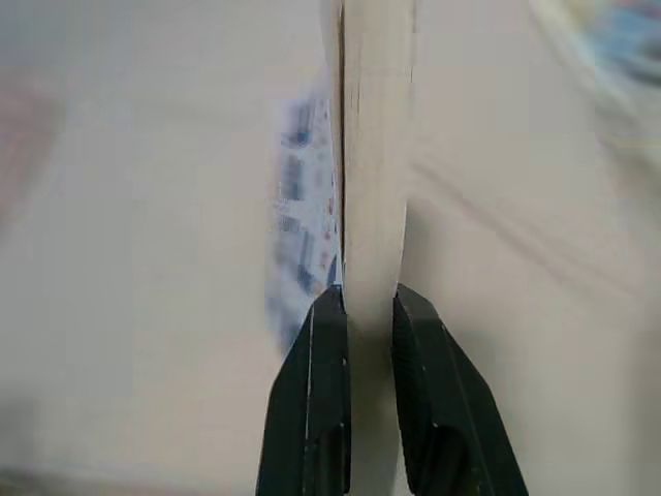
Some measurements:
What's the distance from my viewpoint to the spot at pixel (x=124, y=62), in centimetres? 83.0 cm
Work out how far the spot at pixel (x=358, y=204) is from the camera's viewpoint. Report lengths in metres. 0.089 m
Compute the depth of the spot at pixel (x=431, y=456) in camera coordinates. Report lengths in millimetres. 68 mm
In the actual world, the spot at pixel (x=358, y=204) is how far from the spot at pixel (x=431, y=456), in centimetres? 4.9 cm
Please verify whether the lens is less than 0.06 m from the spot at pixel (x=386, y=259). no
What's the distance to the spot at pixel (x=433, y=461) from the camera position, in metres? 0.068 m
